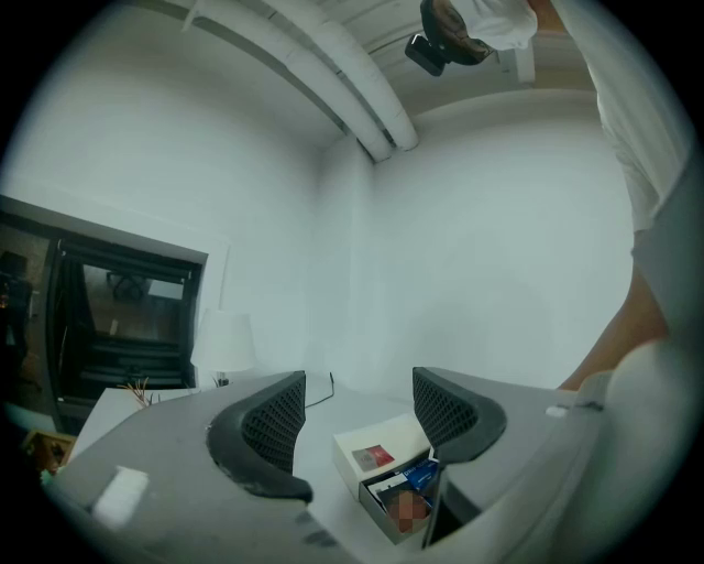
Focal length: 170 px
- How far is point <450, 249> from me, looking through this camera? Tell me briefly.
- In this image, the depth of point <450, 249> is roughly 73.8 cm.
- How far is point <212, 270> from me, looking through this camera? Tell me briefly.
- In this image, the depth of point <212, 270> is roughly 61.4 cm.
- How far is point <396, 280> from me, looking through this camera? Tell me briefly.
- In this image, the depth of point <396, 280> is roughly 88.5 cm.
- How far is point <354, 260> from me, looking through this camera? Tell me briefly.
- In this image, the depth of point <354, 260> is roughly 84.9 cm.
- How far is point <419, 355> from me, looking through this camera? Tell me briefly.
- In this image, the depth of point <419, 355> is roughly 75.2 cm.
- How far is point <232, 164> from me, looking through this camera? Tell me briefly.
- In this image, the depth of point <232, 164> is roughly 67.0 cm.
